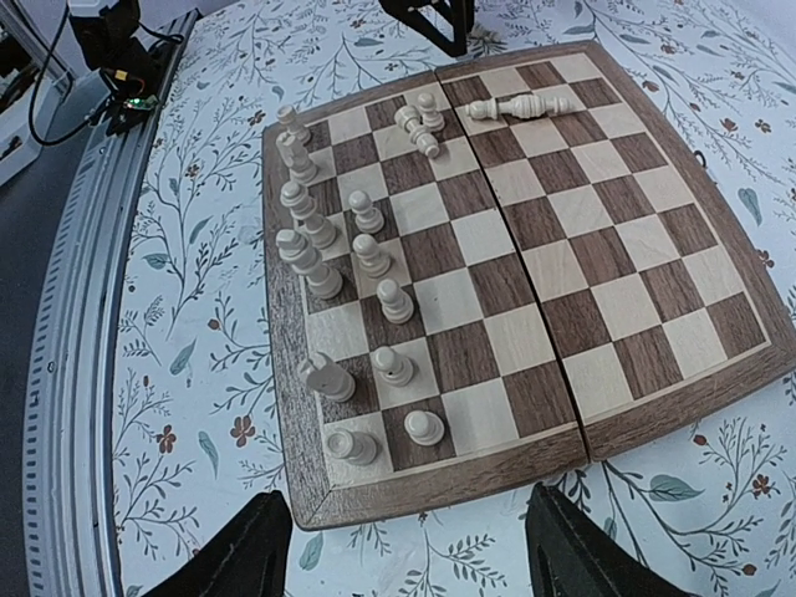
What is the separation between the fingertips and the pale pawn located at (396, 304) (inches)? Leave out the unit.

4.6

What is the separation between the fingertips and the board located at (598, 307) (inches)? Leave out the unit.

5.9

